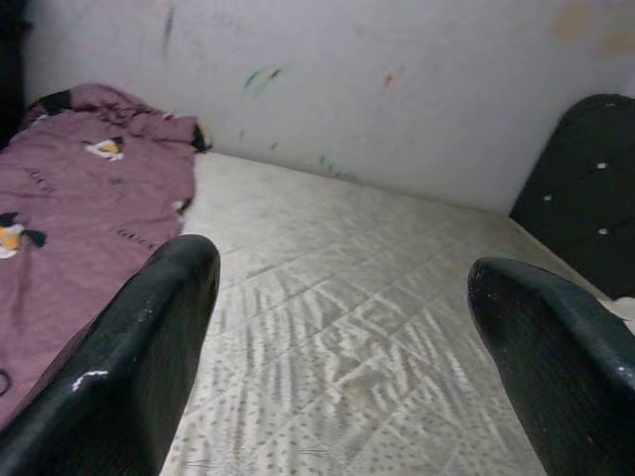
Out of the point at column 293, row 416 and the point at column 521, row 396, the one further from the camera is the point at column 293, row 416.
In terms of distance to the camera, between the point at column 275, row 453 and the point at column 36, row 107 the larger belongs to the point at column 36, row 107.
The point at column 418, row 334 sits 81.0cm from the camera.
